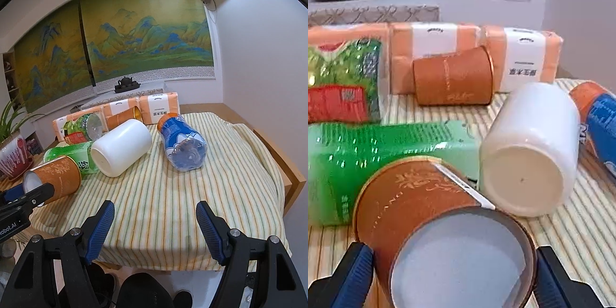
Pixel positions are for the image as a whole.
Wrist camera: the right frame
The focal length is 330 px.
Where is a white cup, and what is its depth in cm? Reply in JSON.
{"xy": [530, 155], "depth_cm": 20.0}
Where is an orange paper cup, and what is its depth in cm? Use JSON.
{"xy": [439, 242], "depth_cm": 10.3}
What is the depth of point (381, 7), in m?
0.937
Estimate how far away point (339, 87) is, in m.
0.284
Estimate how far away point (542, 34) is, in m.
0.400
